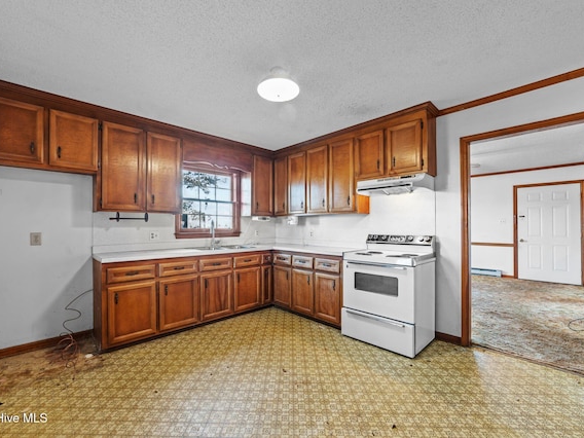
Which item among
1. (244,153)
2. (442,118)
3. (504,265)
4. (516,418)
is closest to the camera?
(516,418)

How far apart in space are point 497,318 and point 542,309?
39.2 inches

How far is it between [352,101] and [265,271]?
2493 millimetres

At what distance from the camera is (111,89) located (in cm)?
264

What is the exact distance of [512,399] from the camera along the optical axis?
215cm

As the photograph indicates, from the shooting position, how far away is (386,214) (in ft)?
12.3

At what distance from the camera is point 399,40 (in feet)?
6.60

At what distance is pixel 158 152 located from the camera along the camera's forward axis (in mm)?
3473

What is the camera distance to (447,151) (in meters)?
3.20

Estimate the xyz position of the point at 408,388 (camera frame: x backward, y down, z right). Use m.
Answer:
(-2.27, 1.29, 0.88)

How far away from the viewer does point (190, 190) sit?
4.07 metres

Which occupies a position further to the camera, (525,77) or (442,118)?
(442,118)

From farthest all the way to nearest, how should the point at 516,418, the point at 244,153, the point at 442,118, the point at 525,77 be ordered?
the point at 244,153 → the point at 442,118 → the point at 525,77 → the point at 516,418

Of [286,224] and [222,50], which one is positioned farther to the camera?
[286,224]

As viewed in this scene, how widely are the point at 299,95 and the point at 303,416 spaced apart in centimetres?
261

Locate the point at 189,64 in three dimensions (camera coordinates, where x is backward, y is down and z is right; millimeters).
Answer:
(-2247, -1194, -792)

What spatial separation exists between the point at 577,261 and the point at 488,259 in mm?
1467

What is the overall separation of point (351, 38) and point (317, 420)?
98.6 inches

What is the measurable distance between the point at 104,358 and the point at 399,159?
11.7 feet

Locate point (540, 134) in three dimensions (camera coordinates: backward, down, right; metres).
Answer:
(-4.17, -1.17, 3.41)

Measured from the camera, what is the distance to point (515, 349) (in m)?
2.98

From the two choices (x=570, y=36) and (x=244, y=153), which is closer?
(x=570, y=36)

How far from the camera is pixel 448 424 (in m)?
1.87
